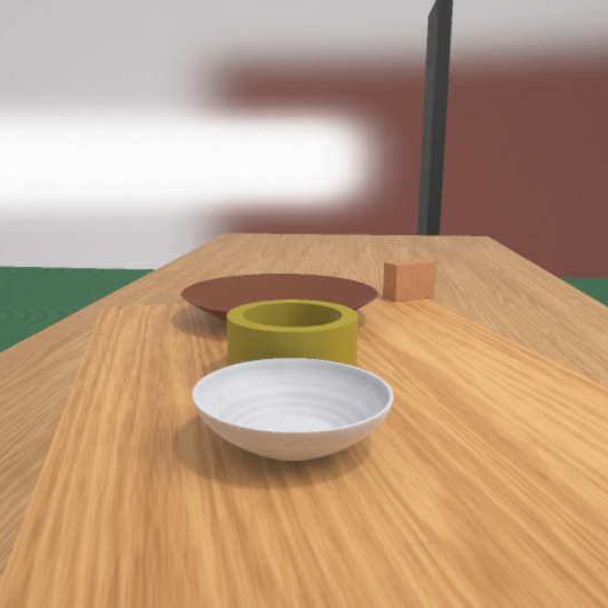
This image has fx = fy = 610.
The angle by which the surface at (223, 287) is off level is 33 degrees.
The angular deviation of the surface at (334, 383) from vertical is 39 degrees.
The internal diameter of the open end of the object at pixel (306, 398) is 0.112 meters.
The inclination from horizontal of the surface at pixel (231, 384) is 55 degrees.
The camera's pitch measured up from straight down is 77 degrees.
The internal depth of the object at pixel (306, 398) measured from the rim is 0.029 meters.
